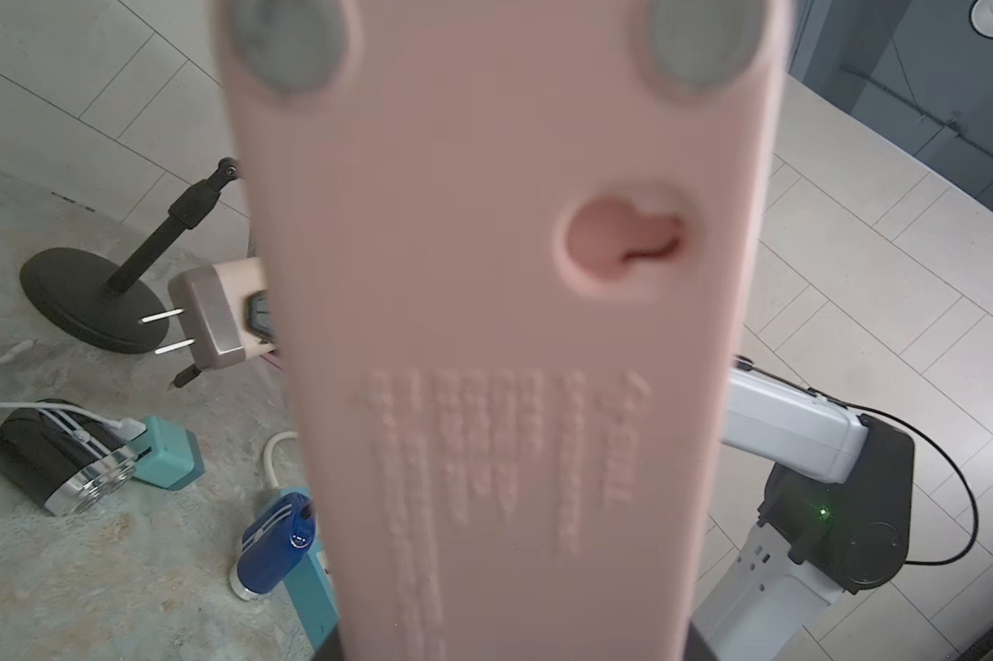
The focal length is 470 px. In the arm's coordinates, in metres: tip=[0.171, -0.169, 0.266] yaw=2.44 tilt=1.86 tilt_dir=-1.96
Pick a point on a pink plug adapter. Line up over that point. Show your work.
Pink plug adapter: pixel (215, 318)
Going straight down, the gripper lands: below the image
Offset right in the image ≈ -0.129 m
Offset up in the image ≈ 0.124 m
Image right, in the arm's axes = (cos(yaw), sin(yaw)) = (cos(2.44), sin(2.44)) = (-0.764, 0.645)
Image up, in the arm's axes = (-sin(yaw), cos(yaw)) = (-0.645, -0.764)
Move = offset right · image right + offset up · image up = -0.129 · (-0.764, 0.645) + 0.124 · (-0.645, -0.764) = (0.019, -0.178) m
Goal = tip + move = (0.171, -0.169) + (0.019, -0.178) = (0.190, -0.347) m
Length of the move = √(0.019² + (-0.178)²) = 0.179 m
Lined up already (within 0.02 m)? 0.179 ≥ 0.02, so no
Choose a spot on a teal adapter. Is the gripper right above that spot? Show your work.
Teal adapter: pixel (170, 457)
Going straight down, the gripper lands: below the image
Offset right in the image ≈ -0.137 m
Offset up in the image ≈ 0.252 m
Image right, in the arm's axes = (cos(yaw), sin(yaw)) = (cos(2.44), sin(2.44)) = (-0.764, 0.645)
Image up, in the arm's axes = (-sin(yaw), cos(yaw)) = (-0.645, -0.764)
Move = offset right · image right + offset up · image up = -0.137 · (-0.764, 0.645) + 0.252 · (-0.645, -0.764) = (-0.058, -0.281) m
Goal = tip + move = (0.171, -0.169) + (-0.058, -0.281) = (0.113, -0.450) m
Length of the move = √((-0.058)² + (-0.281)²) = 0.287 m
Lined up (within 0.02 m)? 0.287 ≥ 0.02, so no
